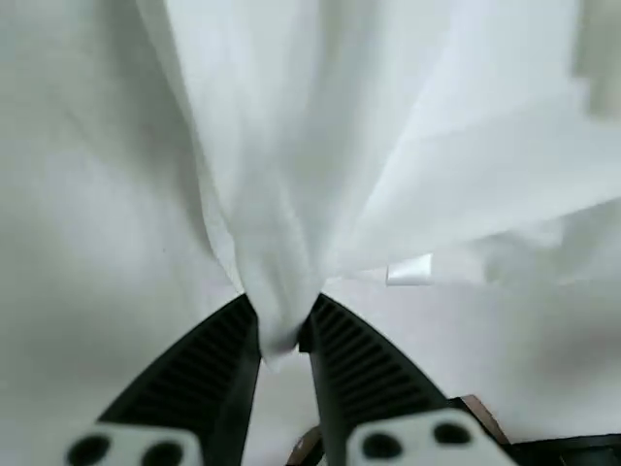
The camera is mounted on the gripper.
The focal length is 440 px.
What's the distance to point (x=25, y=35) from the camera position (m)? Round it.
0.15m
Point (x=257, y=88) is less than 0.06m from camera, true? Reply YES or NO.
NO
